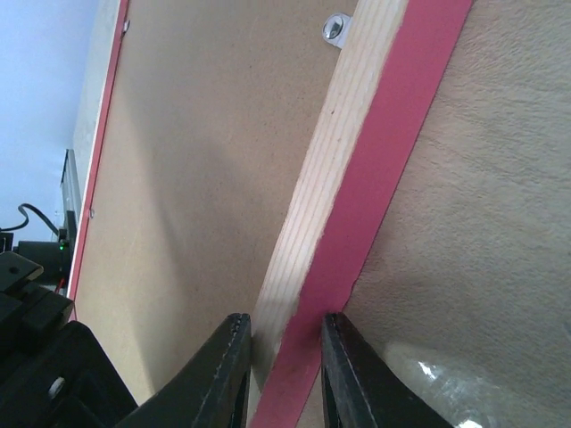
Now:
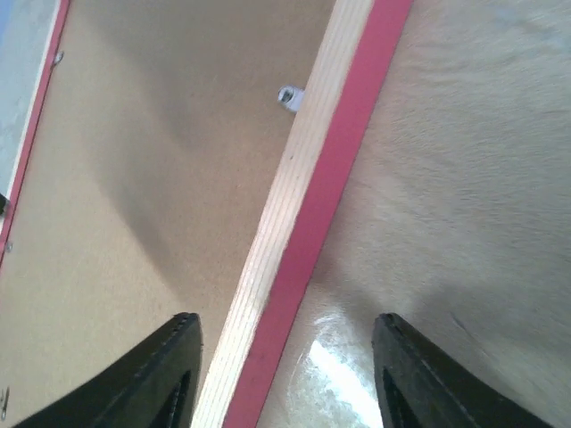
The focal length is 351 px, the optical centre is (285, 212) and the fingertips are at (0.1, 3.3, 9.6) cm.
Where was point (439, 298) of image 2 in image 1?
[545, 299]
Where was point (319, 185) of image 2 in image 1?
[371, 146]
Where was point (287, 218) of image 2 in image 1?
[324, 195]
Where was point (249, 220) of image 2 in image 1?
[284, 196]
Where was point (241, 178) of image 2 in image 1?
[278, 144]
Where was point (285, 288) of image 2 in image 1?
[322, 285]
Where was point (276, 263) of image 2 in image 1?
[308, 255]
